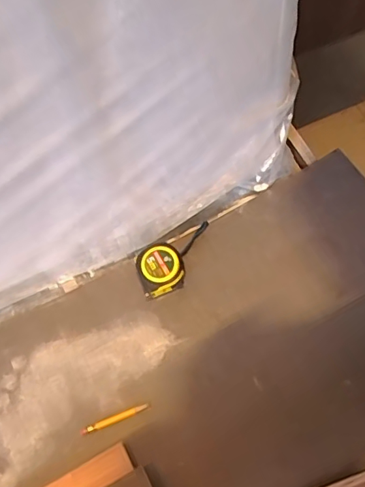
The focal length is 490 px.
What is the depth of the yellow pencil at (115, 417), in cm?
59.8
